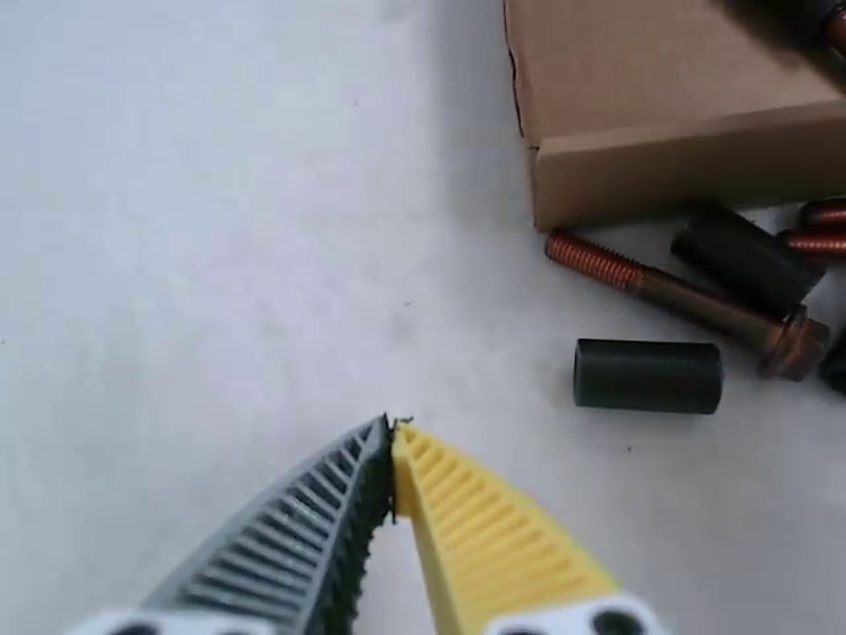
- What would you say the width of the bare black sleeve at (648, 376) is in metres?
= 0.018
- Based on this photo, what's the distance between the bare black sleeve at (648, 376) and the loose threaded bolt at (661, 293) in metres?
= 0.027
